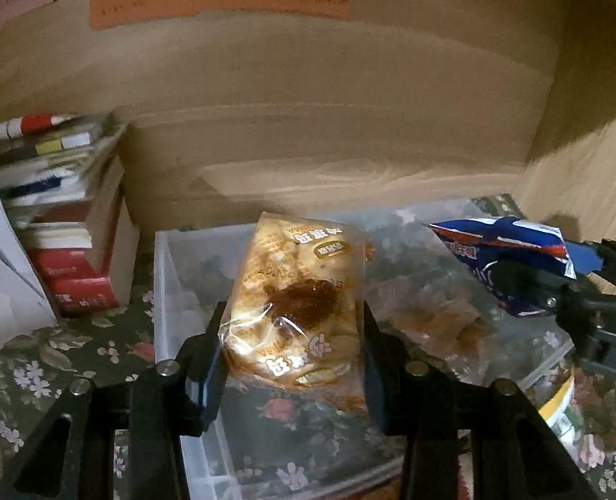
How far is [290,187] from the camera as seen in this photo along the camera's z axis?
301 millimetres

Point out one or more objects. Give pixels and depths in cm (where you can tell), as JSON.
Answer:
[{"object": "clear bin", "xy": [174, 308]}, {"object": "bread pack", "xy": [293, 303], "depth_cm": 10.1}]

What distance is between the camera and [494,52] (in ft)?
0.777

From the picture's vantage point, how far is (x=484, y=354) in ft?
0.707

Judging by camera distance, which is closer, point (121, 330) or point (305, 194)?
point (121, 330)

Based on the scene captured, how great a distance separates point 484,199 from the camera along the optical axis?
1.235 ft

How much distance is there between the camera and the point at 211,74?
0.203 meters

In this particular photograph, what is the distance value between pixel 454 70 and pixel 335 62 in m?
0.131

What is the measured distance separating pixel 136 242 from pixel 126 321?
4.08 inches

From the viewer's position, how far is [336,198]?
0.326 meters

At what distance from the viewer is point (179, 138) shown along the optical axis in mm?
232

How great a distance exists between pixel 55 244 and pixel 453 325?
0.309m

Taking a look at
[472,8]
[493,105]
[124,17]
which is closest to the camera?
[124,17]

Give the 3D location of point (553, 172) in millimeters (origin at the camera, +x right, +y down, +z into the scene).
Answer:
(344, -101, 318)

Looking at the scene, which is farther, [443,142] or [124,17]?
[443,142]

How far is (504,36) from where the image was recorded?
0.733ft

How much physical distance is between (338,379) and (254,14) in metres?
0.237

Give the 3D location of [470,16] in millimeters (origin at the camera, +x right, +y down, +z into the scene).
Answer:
(164, -224, 205)
